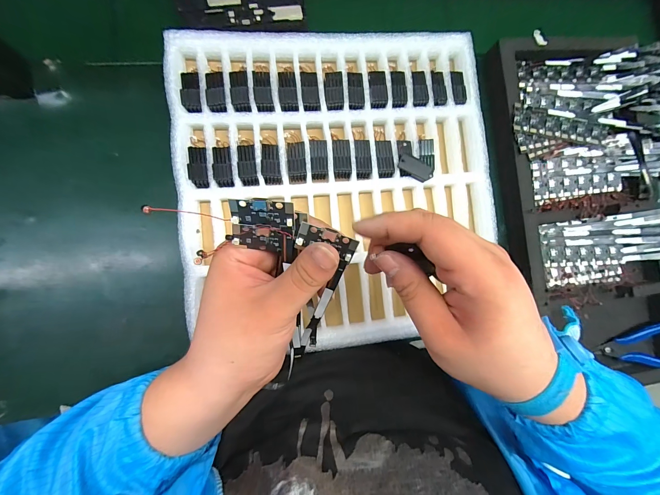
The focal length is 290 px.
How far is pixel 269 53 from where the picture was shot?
1.031 ft

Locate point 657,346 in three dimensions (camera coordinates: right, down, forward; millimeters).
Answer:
(477, 145, 422)

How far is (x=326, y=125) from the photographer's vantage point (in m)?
0.319

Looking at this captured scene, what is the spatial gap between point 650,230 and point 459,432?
0.415 metres

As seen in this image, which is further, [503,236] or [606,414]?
[503,236]

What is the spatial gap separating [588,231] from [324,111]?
39.3cm

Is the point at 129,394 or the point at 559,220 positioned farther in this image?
the point at 559,220

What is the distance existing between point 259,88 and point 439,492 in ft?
1.253

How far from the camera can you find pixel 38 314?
322 millimetres

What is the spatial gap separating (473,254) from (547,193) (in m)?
0.324

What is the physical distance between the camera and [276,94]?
311 mm

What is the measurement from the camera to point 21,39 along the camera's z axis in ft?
1.027

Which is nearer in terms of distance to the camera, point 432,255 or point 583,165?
point 432,255

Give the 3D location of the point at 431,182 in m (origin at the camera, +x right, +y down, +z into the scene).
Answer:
(0.119, -0.076, 0.339)

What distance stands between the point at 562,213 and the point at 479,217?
0.156 meters

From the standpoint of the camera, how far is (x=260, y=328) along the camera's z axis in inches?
6.46

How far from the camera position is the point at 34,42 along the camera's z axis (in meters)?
0.320

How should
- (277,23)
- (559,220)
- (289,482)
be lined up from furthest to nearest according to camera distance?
(559,220)
(277,23)
(289,482)

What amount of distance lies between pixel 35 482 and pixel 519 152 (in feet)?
1.801

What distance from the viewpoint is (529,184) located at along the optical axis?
37.9cm

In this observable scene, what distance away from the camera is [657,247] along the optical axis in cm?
40.2

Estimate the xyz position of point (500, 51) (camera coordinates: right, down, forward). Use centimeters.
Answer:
(22.7, -26.1, 38.5)

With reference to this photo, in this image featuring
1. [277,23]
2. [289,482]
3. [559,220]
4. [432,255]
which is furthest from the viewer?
[559,220]
